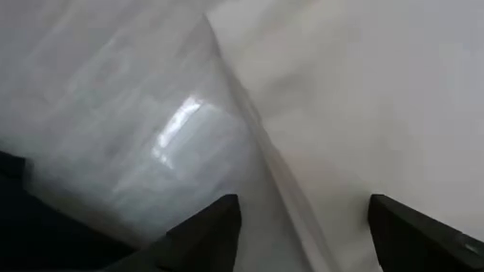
How far are the pincers' tips from the white garment @ (406, 76)? I need it in centimetres. Answer in JSON. Answer: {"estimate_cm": 6.4}
